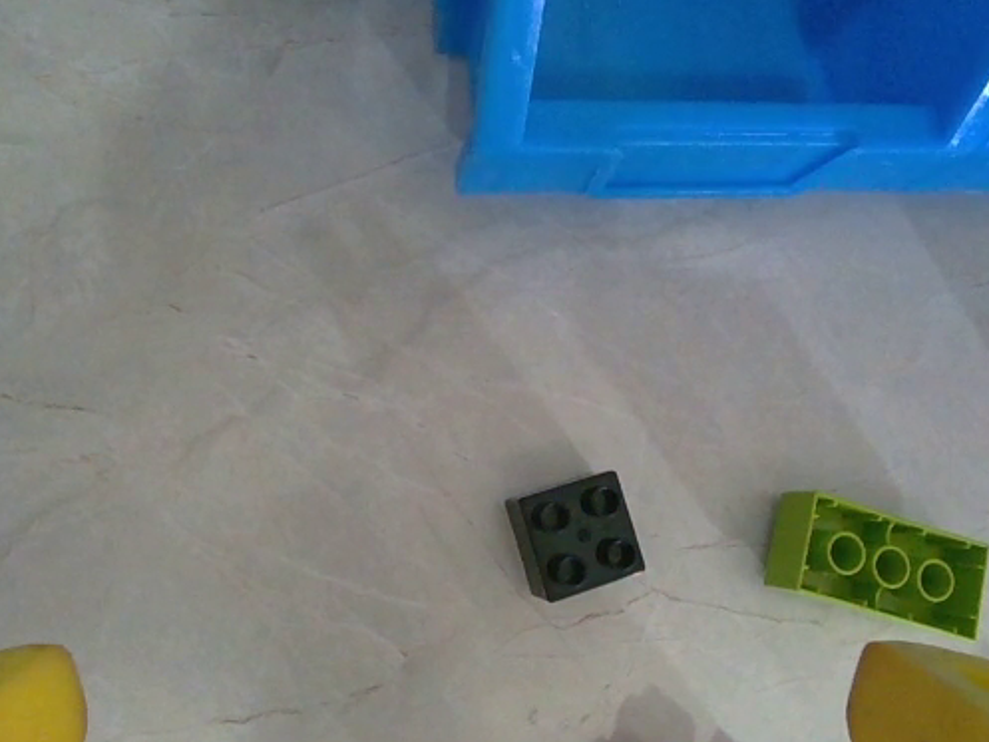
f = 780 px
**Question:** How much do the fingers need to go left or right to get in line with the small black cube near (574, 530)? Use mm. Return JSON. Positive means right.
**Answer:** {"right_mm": 34}

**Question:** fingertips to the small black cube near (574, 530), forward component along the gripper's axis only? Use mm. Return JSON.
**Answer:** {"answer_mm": 121}

